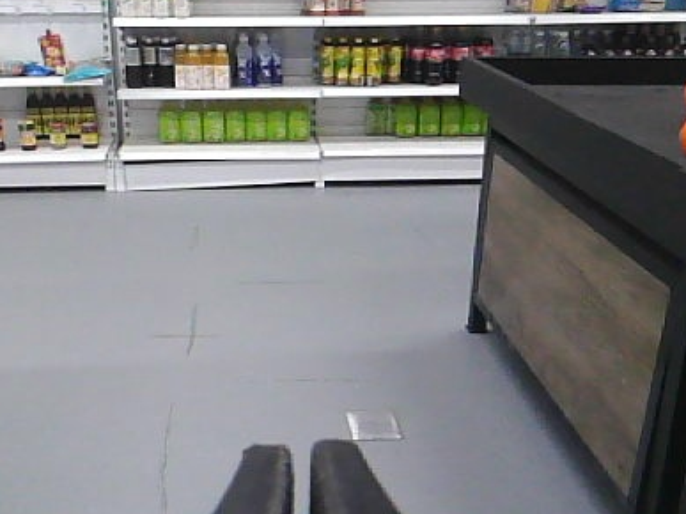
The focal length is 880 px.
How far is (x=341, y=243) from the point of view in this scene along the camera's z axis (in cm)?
330.8

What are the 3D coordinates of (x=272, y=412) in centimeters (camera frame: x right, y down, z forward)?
(-17.2, 37.4, 209.6)

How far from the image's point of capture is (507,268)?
7.231 ft

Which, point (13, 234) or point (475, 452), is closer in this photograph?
point (475, 452)

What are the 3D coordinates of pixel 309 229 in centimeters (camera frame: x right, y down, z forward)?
(-13.5, -10.8, 346.4)

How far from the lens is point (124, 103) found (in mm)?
4081

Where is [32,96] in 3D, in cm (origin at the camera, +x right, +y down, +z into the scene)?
(-143.1, -74.0, 402.0)

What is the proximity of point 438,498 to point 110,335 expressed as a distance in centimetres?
114.7

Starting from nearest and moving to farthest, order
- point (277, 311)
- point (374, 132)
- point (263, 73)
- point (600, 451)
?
point (600, 451)
point (277, 311)
point (263, 73)
point (374, 132)

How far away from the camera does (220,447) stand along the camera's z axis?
1.937 m

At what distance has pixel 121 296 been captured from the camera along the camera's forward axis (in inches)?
108.73

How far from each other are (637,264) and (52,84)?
296.8cm

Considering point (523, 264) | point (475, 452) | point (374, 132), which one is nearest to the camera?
point (475, 452)

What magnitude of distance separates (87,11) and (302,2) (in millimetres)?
993

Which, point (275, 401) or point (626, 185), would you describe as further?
point (275, 401)

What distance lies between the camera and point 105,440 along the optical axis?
195.5 centimetres

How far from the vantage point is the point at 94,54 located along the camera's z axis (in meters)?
4.125

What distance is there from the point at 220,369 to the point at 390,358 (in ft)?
1.509

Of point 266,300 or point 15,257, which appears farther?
point 15,257

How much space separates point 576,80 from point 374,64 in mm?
1779

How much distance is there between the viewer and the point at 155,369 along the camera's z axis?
2.292 m

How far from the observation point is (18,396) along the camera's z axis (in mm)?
2138

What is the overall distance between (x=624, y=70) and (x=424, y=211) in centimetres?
144.1
